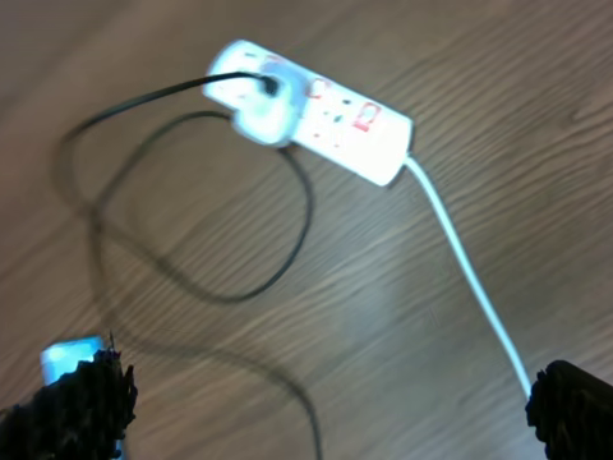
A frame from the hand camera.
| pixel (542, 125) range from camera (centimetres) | 35.1 |
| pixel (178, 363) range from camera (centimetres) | 45.9 |
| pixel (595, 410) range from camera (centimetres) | 7.2 |
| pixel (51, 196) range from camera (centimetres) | 50.4 |
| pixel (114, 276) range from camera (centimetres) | 48.1 |
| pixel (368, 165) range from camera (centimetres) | 37.1 |
